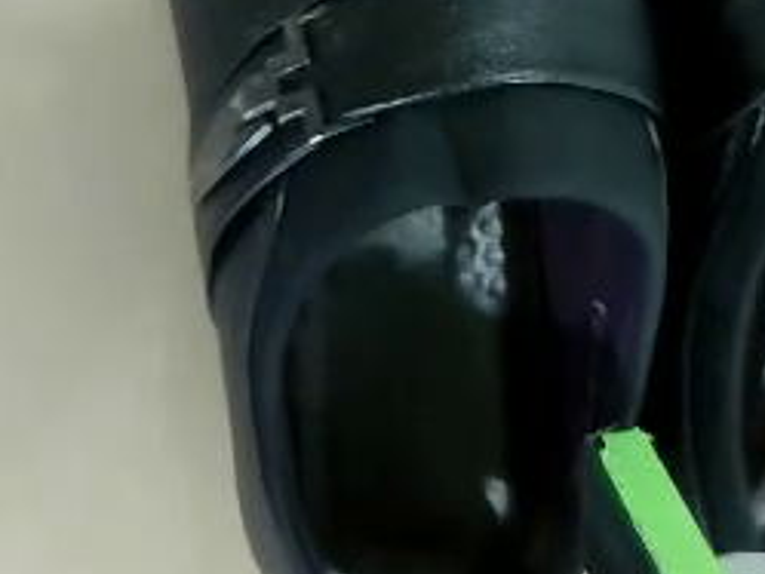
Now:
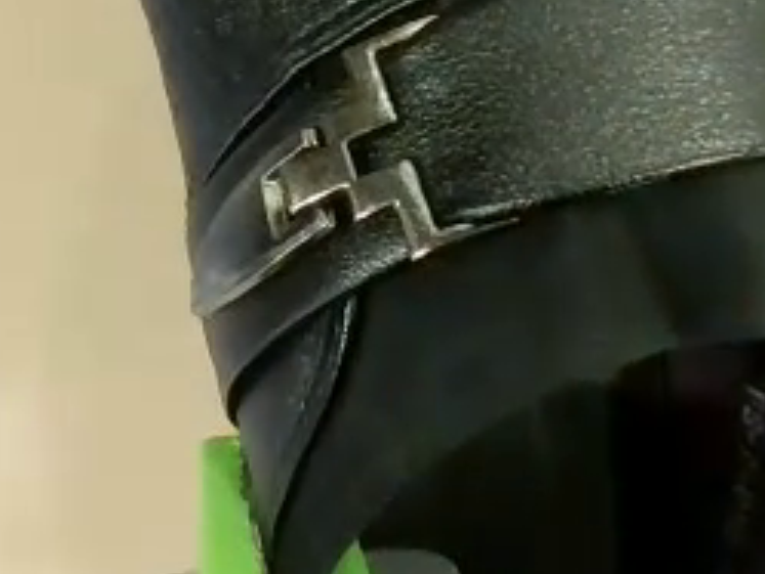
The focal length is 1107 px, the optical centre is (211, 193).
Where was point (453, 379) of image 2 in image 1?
on the gripper
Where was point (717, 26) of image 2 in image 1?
moved
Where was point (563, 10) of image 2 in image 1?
moved
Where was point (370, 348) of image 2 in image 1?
on the gripper
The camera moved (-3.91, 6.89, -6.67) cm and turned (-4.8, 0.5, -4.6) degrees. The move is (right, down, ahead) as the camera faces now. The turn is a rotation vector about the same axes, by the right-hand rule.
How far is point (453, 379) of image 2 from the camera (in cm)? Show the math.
Match in image 1: it moves with the camera, so can't triangulate
Depth by eye ≈ 9.8 cm
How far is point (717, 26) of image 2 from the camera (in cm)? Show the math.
Match in image 1: it moved, so can't triangulate
Depth by eye ≈ 9.4 cm
